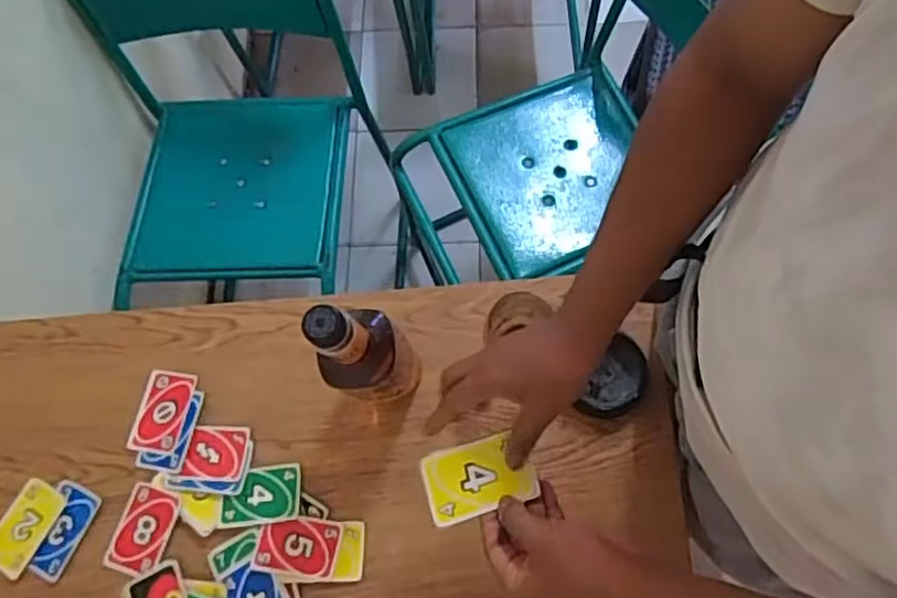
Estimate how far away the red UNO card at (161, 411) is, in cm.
74.5
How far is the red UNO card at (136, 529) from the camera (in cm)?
70.4
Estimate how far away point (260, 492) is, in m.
0.71
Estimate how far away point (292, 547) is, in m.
0.70
